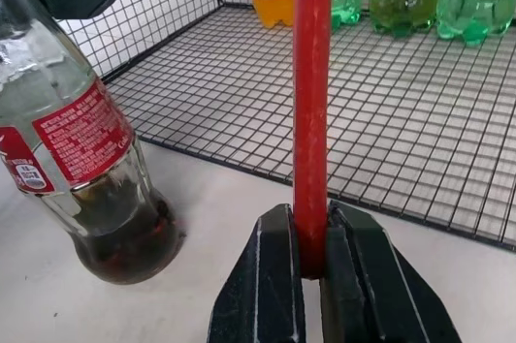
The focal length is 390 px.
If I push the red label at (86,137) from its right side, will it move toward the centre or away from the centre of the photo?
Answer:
away from the centre
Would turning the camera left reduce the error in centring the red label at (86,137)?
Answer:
yes
